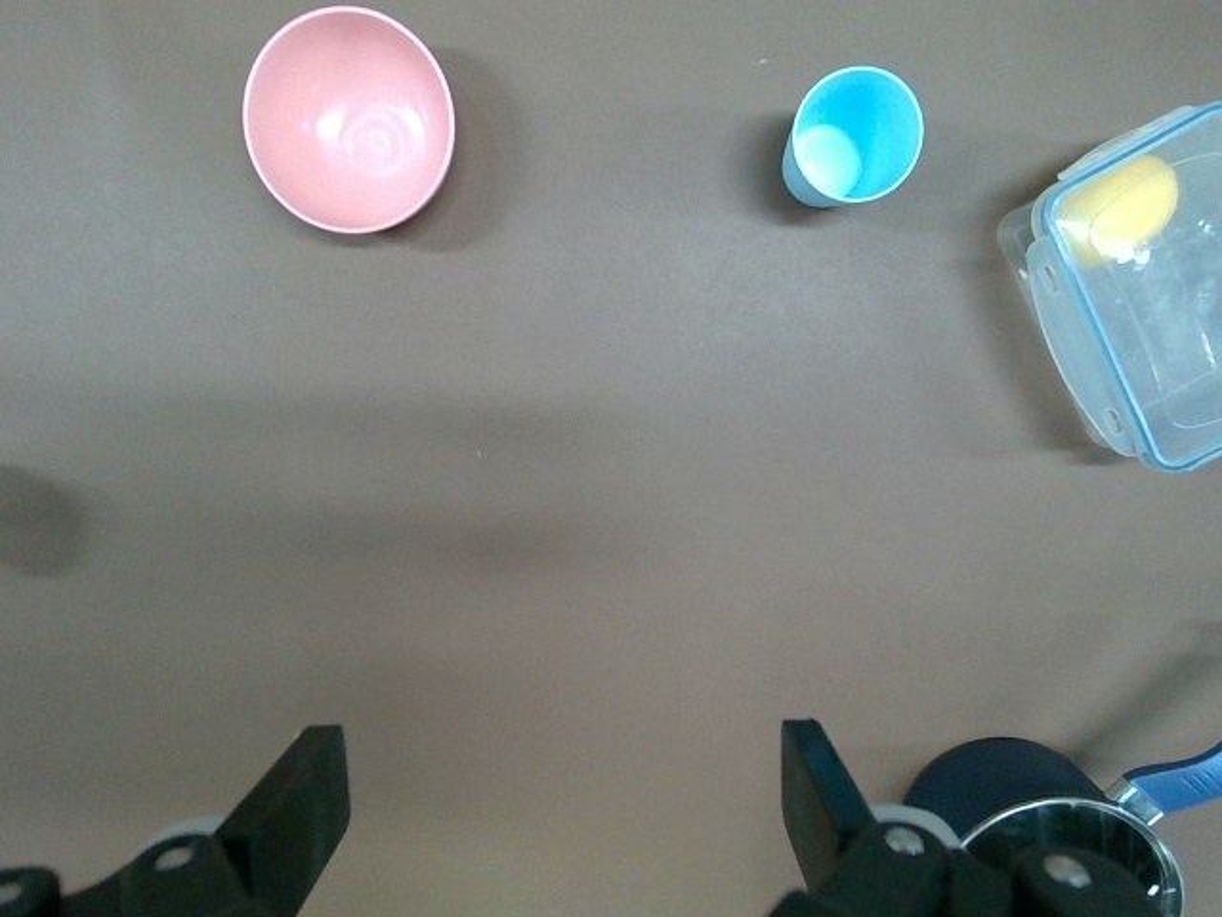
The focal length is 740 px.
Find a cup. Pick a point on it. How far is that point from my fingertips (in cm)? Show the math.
Where the fingertips would meet: at (566, 730), depth ≈ 16.4 cm
Cup: at (860, 125), depth ≈ 47.8 cm
Forward = object depth - fingertip depth = 47.8 - 16.4 = 31.4 cm
Right of the fingertips ≈ 17.0 cm
Down from the fingertips ≈ -27.9 cm
Total distance = √(forward² + right² + down²) = √(31.4² + 17.0² + (-27.9)²) = 45.3 cm
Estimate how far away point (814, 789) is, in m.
0.122
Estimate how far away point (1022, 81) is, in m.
0.493
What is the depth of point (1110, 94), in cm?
49.3
